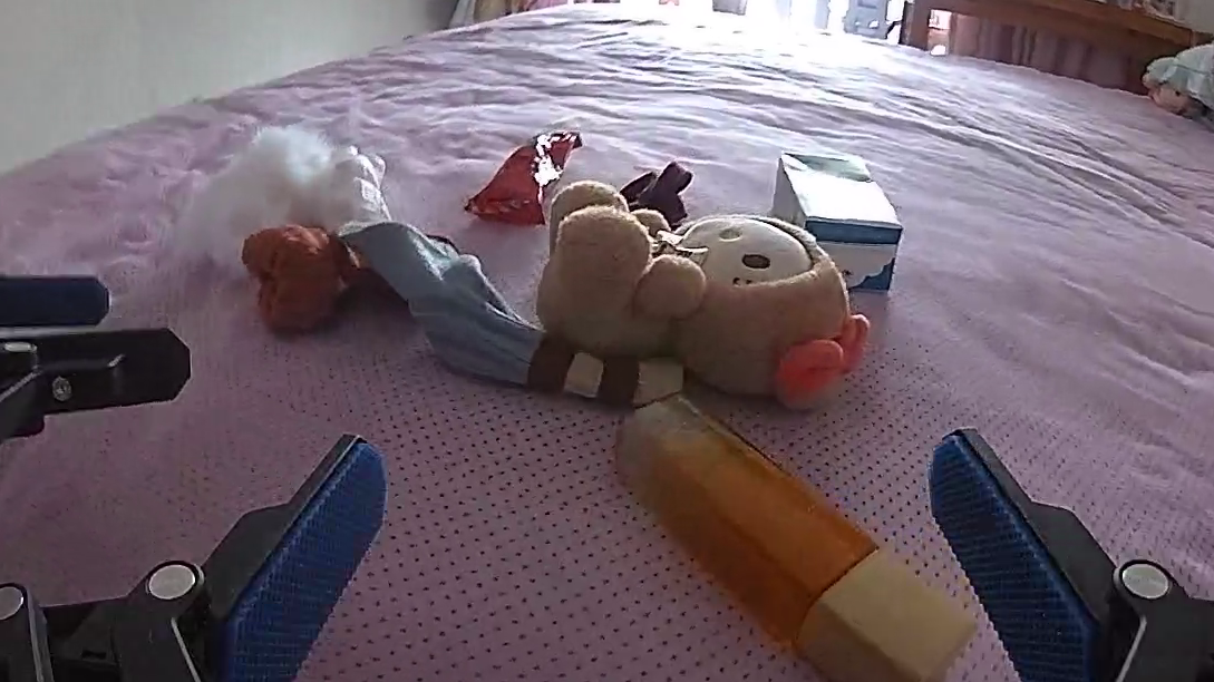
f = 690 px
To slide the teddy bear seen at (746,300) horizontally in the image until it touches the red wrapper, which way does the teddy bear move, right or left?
left
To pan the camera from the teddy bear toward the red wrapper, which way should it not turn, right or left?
right
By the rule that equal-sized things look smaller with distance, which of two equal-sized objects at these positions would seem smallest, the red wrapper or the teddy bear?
the red wrapper
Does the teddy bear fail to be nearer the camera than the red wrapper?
no
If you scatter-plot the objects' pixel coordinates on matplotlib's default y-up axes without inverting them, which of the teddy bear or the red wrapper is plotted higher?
the teddy bear
